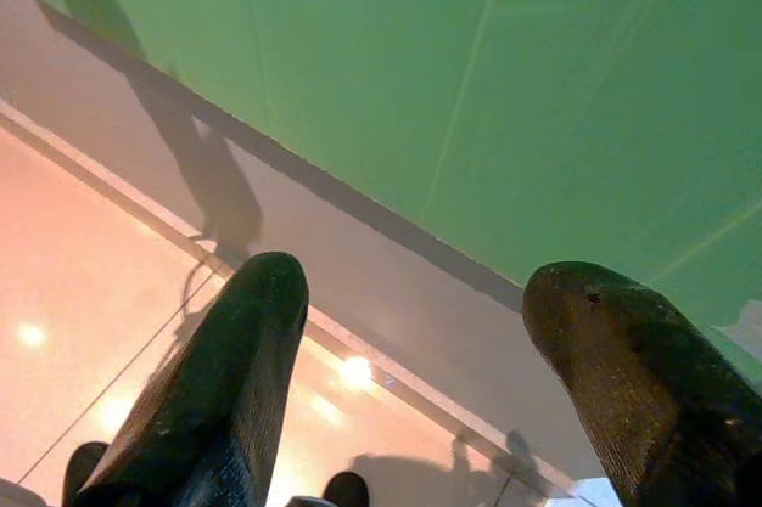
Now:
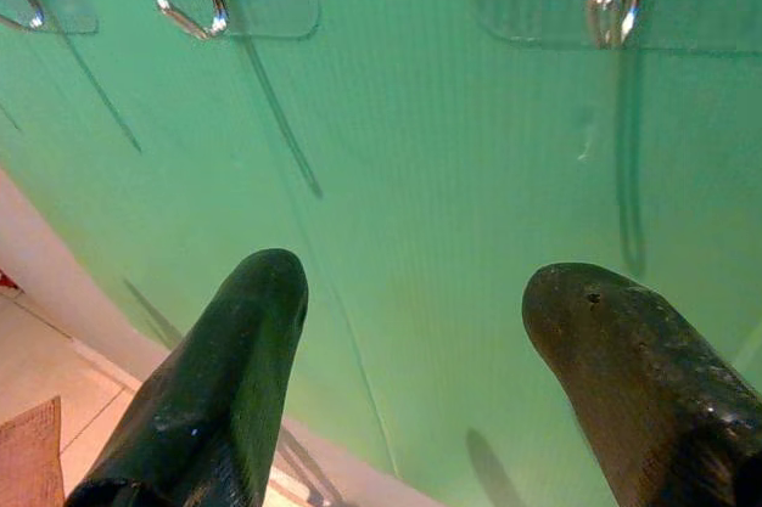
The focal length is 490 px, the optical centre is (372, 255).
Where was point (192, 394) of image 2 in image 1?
on the gripper
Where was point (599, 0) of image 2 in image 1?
out of view
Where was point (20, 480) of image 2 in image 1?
out of view
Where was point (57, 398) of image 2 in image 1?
out of view
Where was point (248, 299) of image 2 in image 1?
on the gripper
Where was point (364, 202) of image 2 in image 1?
out of view
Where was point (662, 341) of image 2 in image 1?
on the gripper
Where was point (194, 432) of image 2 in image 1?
on the gripper
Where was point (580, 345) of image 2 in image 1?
on the gripper
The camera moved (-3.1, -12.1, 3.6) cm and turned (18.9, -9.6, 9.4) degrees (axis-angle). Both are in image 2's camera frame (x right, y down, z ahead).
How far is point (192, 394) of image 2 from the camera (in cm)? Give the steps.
Match in image 1: it moves with the camera, so can't triangulate
Depth ~ 6.0 cm
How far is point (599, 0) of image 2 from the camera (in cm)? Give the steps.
Match in image 1: out of view, so can't triangulate
Depth ~ 9.7 cm
